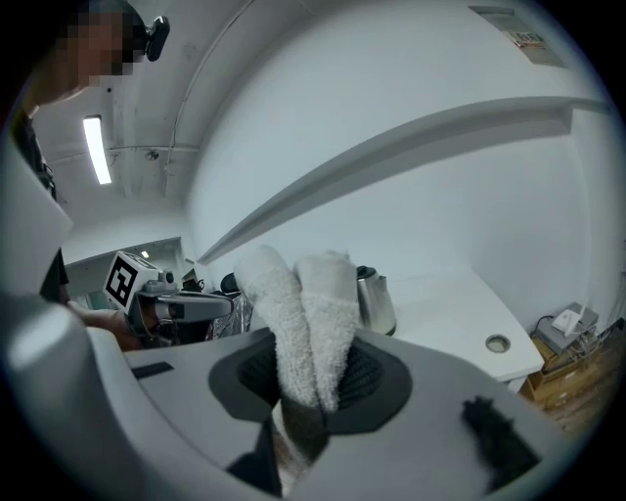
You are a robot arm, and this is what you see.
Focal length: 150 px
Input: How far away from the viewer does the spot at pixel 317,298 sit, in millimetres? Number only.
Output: 79
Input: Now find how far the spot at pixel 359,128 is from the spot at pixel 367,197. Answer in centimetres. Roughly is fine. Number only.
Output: 34
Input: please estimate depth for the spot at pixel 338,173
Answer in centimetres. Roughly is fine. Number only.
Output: 79
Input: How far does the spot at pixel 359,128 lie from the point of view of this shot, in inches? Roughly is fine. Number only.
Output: 21
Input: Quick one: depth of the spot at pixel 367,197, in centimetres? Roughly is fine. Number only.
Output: 73
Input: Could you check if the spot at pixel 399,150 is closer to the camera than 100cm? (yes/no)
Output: yes
